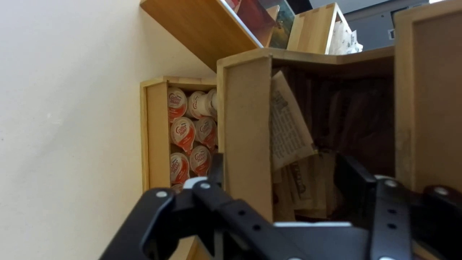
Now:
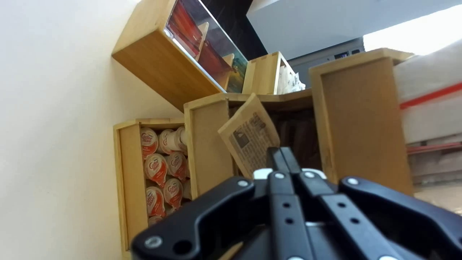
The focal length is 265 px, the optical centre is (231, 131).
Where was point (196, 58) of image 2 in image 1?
[235, 10]
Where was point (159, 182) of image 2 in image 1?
[186, 148]
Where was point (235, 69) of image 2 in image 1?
[279, 25]
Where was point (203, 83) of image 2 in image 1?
[240, 39]
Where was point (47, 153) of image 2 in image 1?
[67, 109]
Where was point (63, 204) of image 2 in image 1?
[84, 164]
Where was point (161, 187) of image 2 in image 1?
[187, 154]
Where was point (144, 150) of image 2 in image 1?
[171, 112]
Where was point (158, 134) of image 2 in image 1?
[187, 96]
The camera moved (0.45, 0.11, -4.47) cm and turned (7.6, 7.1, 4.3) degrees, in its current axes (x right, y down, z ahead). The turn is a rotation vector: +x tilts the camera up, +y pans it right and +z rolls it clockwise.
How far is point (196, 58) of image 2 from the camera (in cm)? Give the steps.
Match in image 1: (235, 10)
Lens distortion: small
With the camera's turn undone = (235, 10) rotated by (-7.6, -7.1, -4.3) degrees = (195, 51)
Disparity in y = 51 - 58 = -7 px, too small to triangulate
Estimated depth ≈ 39.1 cm
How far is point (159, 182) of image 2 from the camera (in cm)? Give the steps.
Match in image 1: (186, 148)
Lens distortion: small
With the camera's turn undone = (186, 148) rotated by (-7.6, -7.1, -4.3) degrees = (153, 190)
Disparity in y = 190 - 182 = 8 px, too small to triangulate
Estimated depth ≈ 36.0 cm
